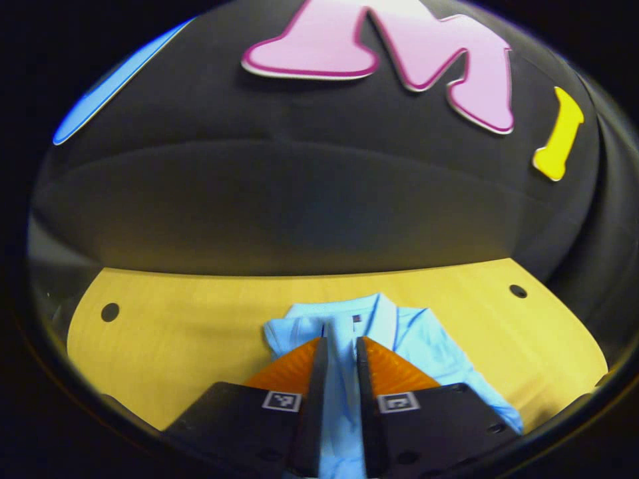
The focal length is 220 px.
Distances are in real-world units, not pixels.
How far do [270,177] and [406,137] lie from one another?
151 millimetres

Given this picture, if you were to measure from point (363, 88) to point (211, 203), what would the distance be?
211mm

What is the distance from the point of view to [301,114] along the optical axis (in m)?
0.166

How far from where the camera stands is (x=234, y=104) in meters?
0.148

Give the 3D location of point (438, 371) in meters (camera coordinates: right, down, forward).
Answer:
(0.136, 0.182, 0.181)

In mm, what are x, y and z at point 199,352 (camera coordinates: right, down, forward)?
(-159, 158, 204)

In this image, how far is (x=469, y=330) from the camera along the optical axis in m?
0.237

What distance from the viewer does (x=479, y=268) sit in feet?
1.264

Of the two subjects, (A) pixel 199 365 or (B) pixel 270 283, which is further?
(B) pixel 270 283

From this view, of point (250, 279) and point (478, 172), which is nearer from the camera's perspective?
point (478, 172)

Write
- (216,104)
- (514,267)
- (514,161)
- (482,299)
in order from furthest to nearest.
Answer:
1. (514,267)
2. (482,299)
3. (514,161)
4. (216,104)

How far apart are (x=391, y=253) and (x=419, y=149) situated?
19.0cm

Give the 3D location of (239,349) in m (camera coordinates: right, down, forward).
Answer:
(-0.104, 0.151, 0.221)

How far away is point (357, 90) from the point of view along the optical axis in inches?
5.98

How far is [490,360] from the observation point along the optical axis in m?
0.177

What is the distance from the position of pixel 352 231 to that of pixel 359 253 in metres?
0.055

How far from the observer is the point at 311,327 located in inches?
9.83

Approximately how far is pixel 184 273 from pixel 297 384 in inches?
13.42

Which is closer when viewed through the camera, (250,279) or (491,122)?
(491,122)

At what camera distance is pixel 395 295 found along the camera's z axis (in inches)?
12.71

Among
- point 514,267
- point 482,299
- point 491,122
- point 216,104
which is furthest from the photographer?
point 514,267

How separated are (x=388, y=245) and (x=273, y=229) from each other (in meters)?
0.169

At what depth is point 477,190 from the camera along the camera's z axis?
25.0 centimetres
